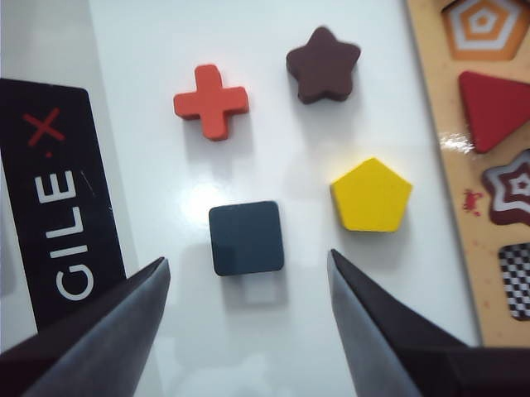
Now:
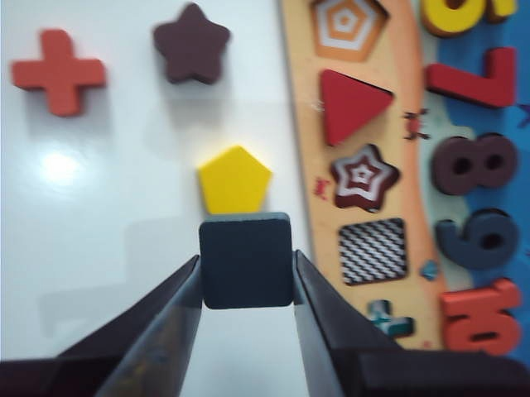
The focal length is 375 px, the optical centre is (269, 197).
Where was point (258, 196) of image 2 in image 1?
[398, 210]
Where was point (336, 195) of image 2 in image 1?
[492, 210]
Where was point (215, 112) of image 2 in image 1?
[348, 129]
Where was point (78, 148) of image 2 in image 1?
[224, 169]
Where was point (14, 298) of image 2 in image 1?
[167, 306]
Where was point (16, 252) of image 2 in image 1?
[171, 264]
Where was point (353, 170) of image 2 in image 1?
[511, 181]
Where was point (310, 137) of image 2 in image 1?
[454, 145]
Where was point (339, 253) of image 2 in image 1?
[503, 280]
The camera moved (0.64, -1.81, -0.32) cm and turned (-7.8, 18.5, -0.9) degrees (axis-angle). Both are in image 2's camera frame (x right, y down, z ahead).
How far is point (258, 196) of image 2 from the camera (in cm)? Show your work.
In image 1: (398, 210)
Lens distortion: small
Corrected for the turn = (398, 210) rotated by (7.8, -18.5, 0.9) degrees = (272, 160)
Disparity in y = 160 - 196 = -36 px
Pixels from centre = 160 - 197 = -37 px
Depth = (focal length · move down - pixels from centre · move ahead) / disparity = (375 · (-1.81) - (-37) · (-0.32)) / (-36) = (-678.75 - 11.84) / (-36) = -690.59 / (-36) = 19.2 cm
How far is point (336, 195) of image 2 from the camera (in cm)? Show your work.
In image 1: (492, 210)
Lens distortion: small
Corrected for the turn = (492, 210) rotated by (7.8, -18.5, 0.9) degrees = (351, 162)
Disparity in y = 162 - 195 = -33 px
Pixels from centre = 162 - 197 = -35 px
Depth = (focal length · move down - pixels from centre · move ahead) / disparity = (375 · (-1.81) - (-35) · (-0.32)) / (-33) = (-678.75 - 11.2) / (-33) = -689.95 / (-33) = 20.9 cm
